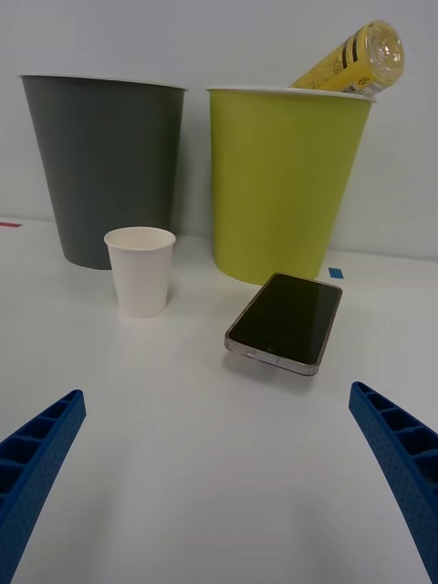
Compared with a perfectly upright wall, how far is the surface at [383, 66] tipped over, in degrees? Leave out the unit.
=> 22
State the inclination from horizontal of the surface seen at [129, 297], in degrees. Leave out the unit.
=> 82
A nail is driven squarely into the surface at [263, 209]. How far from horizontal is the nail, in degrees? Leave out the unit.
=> 7
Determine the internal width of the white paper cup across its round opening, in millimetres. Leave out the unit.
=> 65
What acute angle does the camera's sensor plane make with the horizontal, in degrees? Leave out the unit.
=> 63
